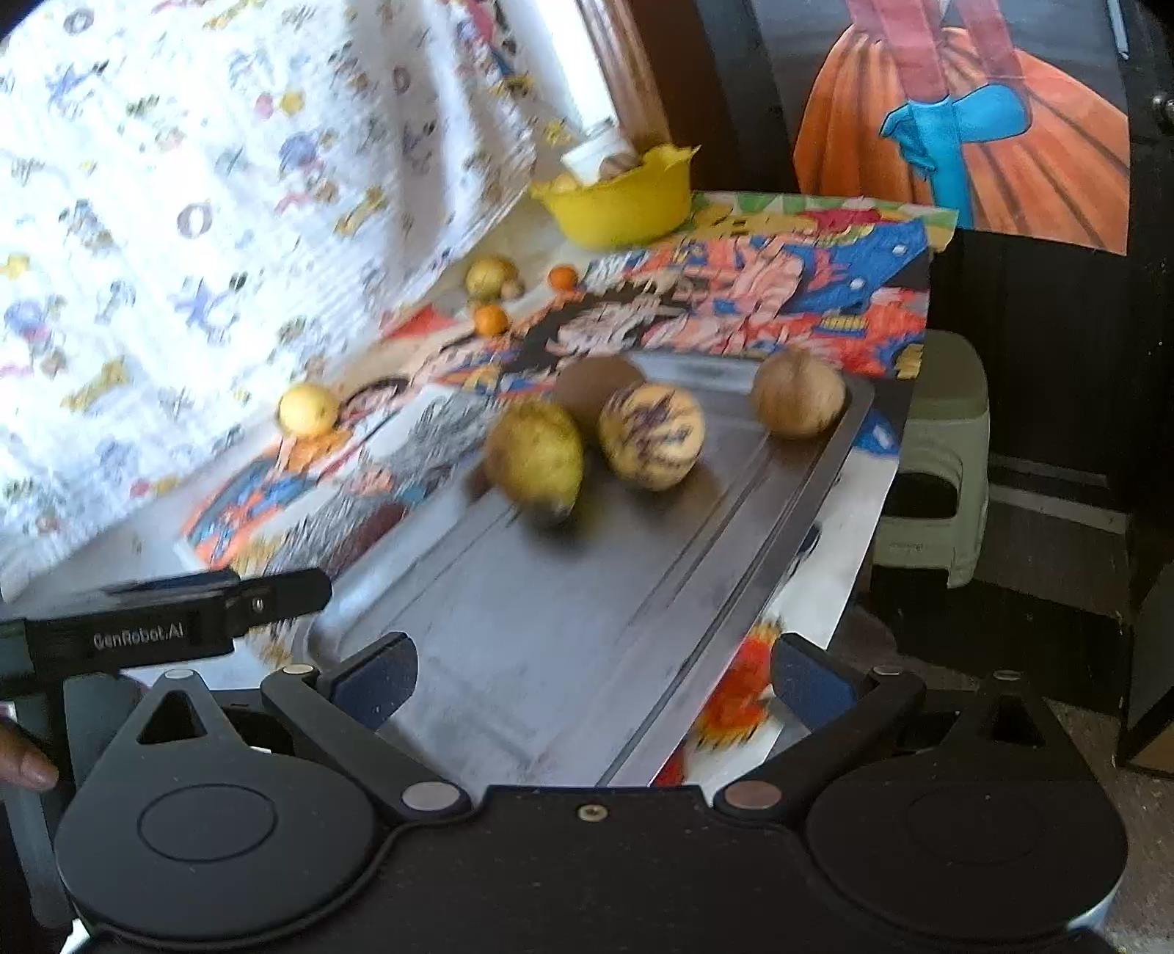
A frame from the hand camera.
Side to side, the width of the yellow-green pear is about 55 mm.
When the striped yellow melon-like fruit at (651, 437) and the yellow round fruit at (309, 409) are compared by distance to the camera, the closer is the striped yellow melon-like fruit.
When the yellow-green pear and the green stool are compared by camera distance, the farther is the green stool.
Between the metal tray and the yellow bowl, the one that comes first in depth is the metal tray.
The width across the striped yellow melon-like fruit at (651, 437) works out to 53 mm.
